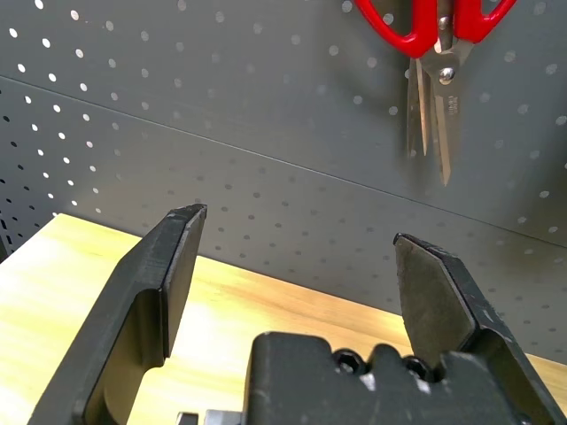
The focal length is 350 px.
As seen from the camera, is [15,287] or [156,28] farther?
[15,287]

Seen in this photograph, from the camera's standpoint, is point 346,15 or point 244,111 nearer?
point 346,15

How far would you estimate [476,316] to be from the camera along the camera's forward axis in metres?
0.080

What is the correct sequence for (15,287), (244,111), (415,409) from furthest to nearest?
(15,287)
(244,111)
(415,409)

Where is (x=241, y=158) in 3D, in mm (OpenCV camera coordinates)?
(-30, -43, 260)

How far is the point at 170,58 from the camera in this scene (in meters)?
0.225

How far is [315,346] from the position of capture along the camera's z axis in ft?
0.209

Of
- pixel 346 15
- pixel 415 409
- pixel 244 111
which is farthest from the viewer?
pixel 244 111

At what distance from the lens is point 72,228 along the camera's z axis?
346 mm

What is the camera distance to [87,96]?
254mm

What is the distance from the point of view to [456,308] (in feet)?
0.281

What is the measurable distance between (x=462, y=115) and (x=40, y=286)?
1.154ft

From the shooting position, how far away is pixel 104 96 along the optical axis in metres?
0.251

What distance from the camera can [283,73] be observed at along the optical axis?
21.8 cm

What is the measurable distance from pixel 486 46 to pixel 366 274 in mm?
189

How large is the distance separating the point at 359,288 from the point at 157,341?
0.852 ft

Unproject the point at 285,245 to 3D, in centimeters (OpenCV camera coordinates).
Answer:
(0.4, 2.6, 30.4)

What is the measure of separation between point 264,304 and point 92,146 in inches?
7.63

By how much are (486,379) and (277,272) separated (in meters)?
0.267

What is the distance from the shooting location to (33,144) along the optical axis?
29.0cm

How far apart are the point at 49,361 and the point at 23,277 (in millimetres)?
94

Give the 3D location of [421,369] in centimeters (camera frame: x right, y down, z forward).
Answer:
(2.6, 2.9, 6.5)

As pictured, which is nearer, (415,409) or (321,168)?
(415,409)
